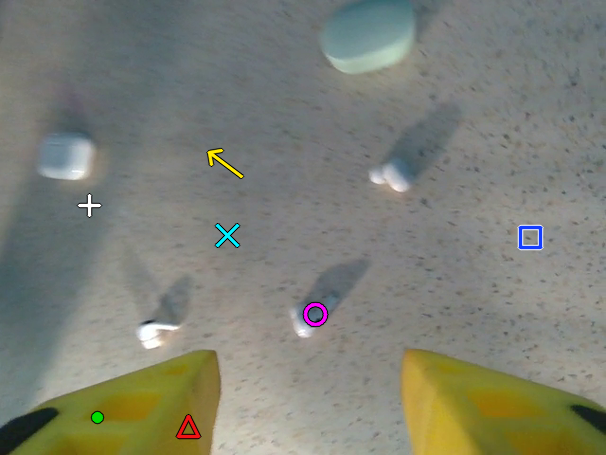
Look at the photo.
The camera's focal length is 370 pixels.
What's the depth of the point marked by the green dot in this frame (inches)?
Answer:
2.6
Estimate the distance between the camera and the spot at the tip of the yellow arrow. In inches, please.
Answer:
11.7
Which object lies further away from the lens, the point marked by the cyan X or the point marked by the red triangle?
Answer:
point marked by the cyan X
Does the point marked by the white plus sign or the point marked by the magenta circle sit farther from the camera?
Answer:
point marked by the white plus sign
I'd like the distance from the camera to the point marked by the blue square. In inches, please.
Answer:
8.0
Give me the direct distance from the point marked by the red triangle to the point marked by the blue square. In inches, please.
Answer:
7.9
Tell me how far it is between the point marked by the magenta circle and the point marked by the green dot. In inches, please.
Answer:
6.9
